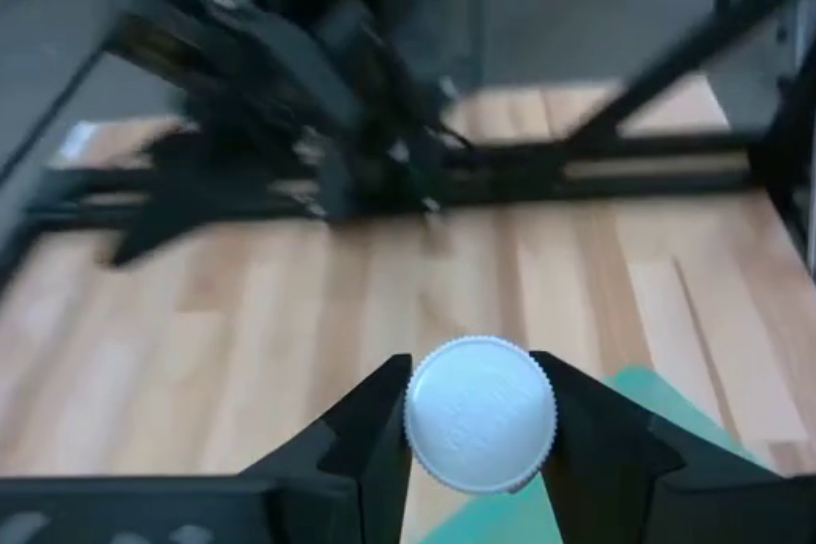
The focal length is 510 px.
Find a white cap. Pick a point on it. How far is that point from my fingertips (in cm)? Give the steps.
Where the fingertips would meet: pixel (468, 376), depth ≈ 11.0 cm
White cap: pixel (480, 414), depth ≈ 9.0 cm
Forward = object depth − fingertip depth = 9.0 − 11.0 = -2.0 cm
Right of the fingertips ≈ 0.0 cm
Down from the fingertips ≈ 0.3 cm
Straight-line distance = √(forward² + right² + down²) = √((-2.0)² + 0.0² + 0.3²) = 2.0 cm
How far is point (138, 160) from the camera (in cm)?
56.6
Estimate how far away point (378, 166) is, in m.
0.46
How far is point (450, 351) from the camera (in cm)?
9.4
